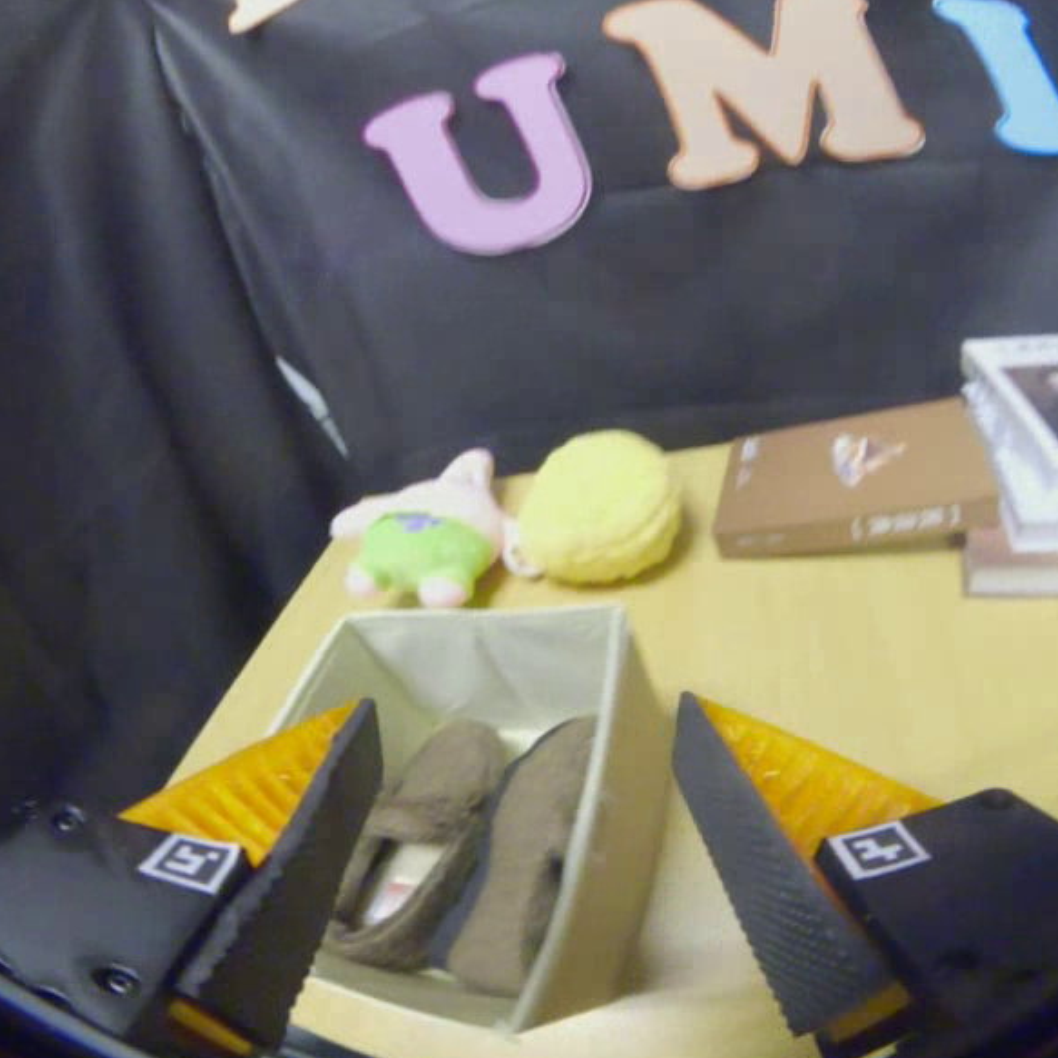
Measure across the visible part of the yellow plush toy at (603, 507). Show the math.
Actual size ≈ 15.1 cm
Opposite edges: (525, 507), (681, 507)
Size in pixels = 681 - 525 = 156 px
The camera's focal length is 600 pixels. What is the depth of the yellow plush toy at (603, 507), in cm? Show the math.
Distance = focal length * actual size / size in pixels = 600 * 15.1 / 156 = 58.1 cm
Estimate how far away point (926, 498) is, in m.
0.447
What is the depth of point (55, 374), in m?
0.594
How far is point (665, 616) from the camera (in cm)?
52.4
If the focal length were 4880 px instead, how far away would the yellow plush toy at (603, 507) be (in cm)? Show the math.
Distance = focal length * actual size / size in pixels = 4880 * 15.1 / 156 = 472.4 cm
